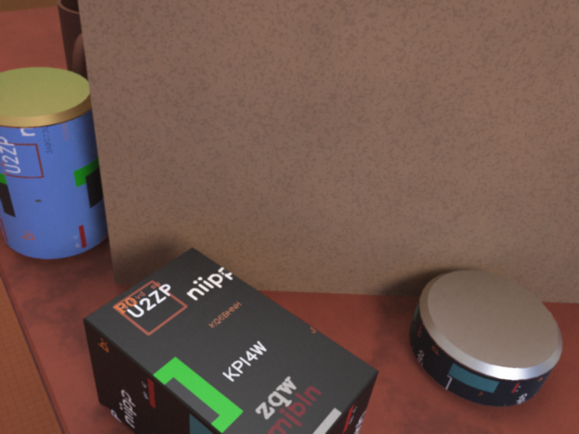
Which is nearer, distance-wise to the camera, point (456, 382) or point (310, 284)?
point (456, 382)

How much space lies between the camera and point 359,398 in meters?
0.246

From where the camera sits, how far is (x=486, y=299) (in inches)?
13.54

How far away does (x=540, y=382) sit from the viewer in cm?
31.5

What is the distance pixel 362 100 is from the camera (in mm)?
293

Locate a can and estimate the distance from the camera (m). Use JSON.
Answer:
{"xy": [49, 165], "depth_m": 0.332}

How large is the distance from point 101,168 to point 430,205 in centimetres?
19.4

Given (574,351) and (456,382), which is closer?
(456,382)

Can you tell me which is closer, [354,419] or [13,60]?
[354,419]

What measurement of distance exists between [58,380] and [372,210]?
0.670ft

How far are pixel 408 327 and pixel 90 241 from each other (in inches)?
8.75

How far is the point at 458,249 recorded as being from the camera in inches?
14.27

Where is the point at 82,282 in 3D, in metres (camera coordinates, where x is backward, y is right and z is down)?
(-0.368, -0.137, 0.043)

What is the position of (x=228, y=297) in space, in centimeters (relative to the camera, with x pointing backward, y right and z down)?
(-27.7, -3.0, 4.0)

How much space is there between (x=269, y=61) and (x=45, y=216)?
7.09 inches

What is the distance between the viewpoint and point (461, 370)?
311 mm

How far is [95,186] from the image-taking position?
366 mm

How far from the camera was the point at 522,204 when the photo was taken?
34.1cm
